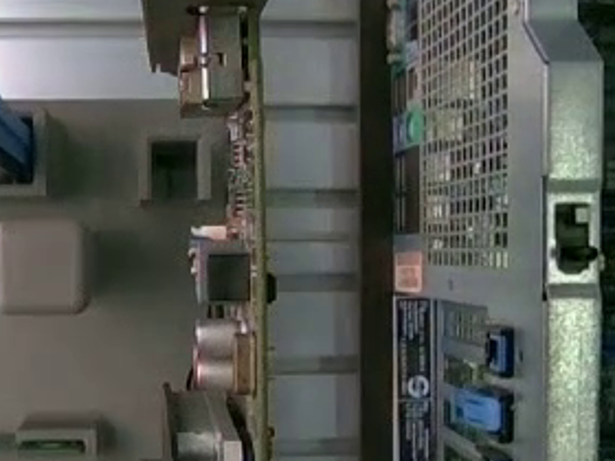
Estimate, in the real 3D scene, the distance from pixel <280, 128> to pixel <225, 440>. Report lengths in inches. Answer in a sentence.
A string stretched from pixel <280, 128> to pixel <225, 440> would measure 11.7in.

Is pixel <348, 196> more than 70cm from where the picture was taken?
No.

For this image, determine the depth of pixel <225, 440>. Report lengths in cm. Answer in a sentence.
The z-distance from the camera to pixel <225, 440> is 13.1cm.

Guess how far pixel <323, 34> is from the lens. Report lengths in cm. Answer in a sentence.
In camera coordinates, pixel <323, 34> has a depth of 42.1cm.

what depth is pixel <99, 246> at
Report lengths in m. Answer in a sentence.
In camera coordinates, pixel <99, 246> has a depth of 0.395m.

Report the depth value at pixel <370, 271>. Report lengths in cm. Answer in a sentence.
The estimated depth of pixel <370, 271> from the camera is 40.6cm.

